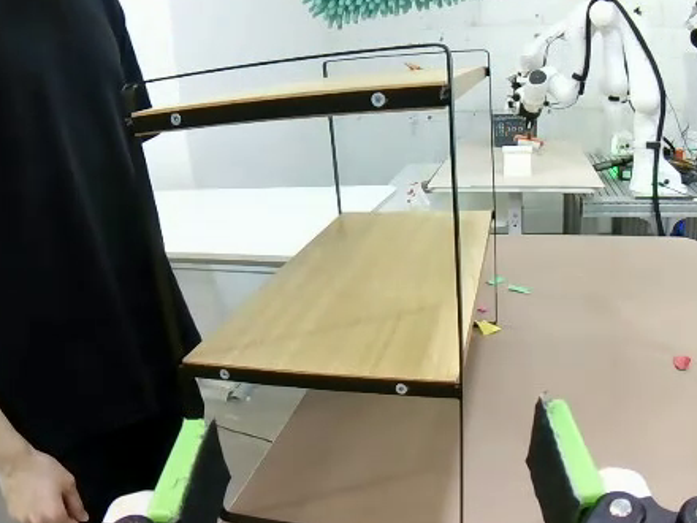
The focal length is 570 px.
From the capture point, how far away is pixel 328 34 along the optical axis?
3484 millimetres

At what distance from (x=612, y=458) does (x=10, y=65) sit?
28.14 inches

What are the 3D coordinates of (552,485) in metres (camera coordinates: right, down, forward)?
(0.045, 0.049, 0.114)

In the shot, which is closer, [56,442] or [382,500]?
[382,500]

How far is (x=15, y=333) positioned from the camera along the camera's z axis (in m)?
0.541

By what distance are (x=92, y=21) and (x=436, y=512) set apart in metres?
0.668

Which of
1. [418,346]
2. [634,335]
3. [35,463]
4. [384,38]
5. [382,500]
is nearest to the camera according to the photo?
[418,346]

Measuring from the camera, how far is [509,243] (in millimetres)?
1054

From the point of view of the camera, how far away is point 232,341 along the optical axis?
425 mm

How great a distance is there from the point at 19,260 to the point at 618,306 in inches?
30.42

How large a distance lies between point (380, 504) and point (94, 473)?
15.33 inches

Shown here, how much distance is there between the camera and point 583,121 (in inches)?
125.41

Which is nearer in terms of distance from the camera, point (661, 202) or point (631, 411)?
point (631, 411)

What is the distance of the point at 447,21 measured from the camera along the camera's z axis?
131.07 inches

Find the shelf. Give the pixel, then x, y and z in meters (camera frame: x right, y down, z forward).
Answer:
(355,290), at (0.006, 0.026, 0.502)

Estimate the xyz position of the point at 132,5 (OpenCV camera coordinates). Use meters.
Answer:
(-0.793, -0.942, 1.861)

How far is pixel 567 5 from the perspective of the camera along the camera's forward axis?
3109mm

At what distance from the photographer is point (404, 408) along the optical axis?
59.8 cm
